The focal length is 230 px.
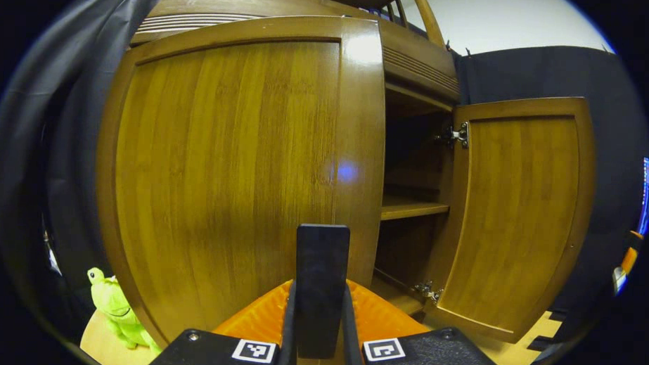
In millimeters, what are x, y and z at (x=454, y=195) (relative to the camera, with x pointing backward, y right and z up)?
(-378, 249, -29)

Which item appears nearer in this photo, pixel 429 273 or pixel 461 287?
pixel 461 287

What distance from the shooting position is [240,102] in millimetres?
147

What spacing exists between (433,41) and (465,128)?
251mm

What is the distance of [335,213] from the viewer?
6.02 inches

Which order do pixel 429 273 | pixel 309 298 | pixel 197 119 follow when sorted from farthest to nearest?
pixel 429 273
pixel 197 119
pixel 309 298

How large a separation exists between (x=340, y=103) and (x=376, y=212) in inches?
3.64

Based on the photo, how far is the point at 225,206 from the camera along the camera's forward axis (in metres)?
0.148

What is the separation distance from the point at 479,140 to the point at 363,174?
321 mm

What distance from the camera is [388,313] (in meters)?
0.090

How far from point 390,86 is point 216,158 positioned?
0.911 ft

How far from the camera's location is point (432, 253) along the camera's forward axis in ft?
1.393

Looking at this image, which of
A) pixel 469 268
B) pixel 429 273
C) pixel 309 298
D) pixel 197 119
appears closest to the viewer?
pixel 309 298

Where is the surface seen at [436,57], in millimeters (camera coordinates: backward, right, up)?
(-329, 217, 270)

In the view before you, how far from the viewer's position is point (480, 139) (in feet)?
1.083

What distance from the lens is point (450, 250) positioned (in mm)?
381

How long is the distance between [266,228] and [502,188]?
0.374 metres

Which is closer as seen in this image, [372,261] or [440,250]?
[372,261]

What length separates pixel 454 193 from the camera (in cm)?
37.8

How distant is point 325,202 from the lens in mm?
155

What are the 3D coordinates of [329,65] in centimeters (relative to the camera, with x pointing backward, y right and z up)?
(-15.4, 0.5, 10.3)

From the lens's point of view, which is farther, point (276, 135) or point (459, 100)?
point (459, 100)

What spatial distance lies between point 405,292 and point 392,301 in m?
0.056
